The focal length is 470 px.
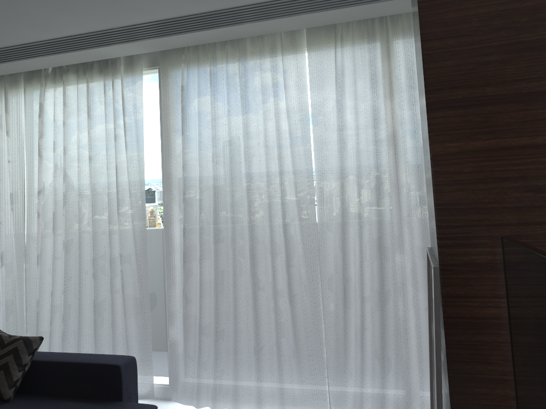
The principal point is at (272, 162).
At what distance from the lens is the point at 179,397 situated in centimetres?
329

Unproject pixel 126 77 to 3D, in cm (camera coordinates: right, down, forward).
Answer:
(-113, -66, 364)

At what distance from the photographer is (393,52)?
3067 millimetres

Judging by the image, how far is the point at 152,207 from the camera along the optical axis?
3622mm

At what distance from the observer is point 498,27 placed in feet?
4.28

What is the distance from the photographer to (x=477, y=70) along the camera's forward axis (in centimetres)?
131

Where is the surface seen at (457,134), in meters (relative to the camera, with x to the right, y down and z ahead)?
(0.52, -0.08, 1.32)

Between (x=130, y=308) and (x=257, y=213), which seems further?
(x=130, y=308)

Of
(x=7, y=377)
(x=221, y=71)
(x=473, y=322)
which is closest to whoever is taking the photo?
(x=473, y=322)

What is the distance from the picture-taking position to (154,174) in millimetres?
3634

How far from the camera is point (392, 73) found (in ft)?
9.94

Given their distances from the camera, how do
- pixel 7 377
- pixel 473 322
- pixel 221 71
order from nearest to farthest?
pixel 473 322 → pixel 7 377 → pixel 221 71

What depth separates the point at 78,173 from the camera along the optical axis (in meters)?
3.69

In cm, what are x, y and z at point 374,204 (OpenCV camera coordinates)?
(65, 27, 302)

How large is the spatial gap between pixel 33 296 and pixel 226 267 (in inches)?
67.1

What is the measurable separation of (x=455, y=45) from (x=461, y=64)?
6 cm

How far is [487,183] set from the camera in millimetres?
1286

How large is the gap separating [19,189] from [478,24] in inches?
146

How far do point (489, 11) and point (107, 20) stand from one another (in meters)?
2.26

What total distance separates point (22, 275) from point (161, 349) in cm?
130

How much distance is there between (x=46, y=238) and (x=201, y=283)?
55.2 inches

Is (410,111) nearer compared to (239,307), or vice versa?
(410,111)

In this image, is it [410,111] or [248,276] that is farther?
[248,276]
